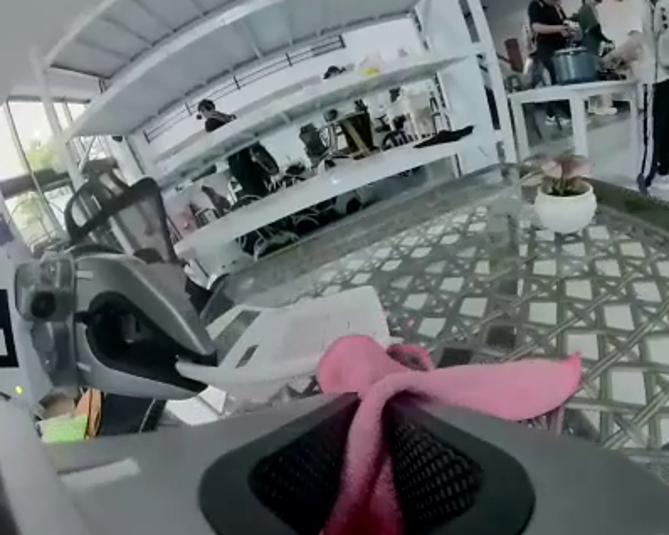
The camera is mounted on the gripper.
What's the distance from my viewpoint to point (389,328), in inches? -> 9.0 inches
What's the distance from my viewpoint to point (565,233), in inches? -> 7.6 inches
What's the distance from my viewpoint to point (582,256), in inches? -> 6.9 inches
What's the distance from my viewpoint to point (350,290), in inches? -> 12.3 inches
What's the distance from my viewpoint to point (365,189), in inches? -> 69.9 inches
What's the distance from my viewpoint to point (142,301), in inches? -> 6.2 inches
